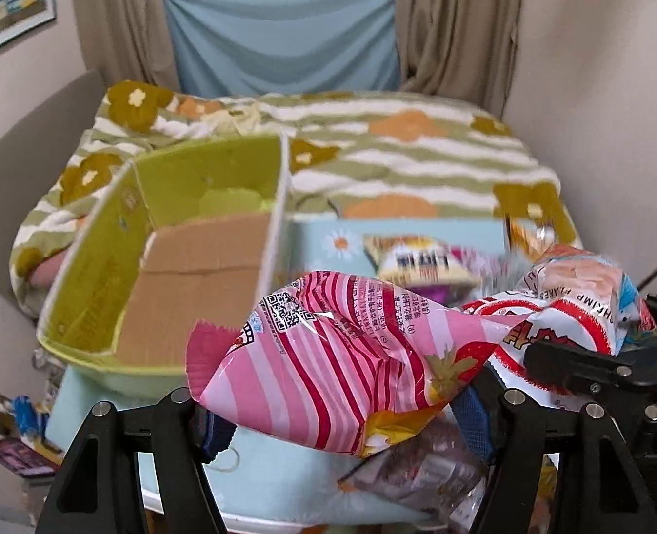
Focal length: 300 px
depth reading for the striped blanket seen at 400,155 (centimetres): 83
camera-to-point at 423,131 distance (centimetres): 91
farther one between the open yellow-green box seen at 107,263 and the daisy-cloth table seen at 273,487: open yellow-green box
the pink striped snack bag seen at 331,365 distance to camera (centimetres): 8
the beige bag seen at 424,263 depth (centimetres): 29
farther item, the point at 396,275 vs the point at 331,187: point at 331,187
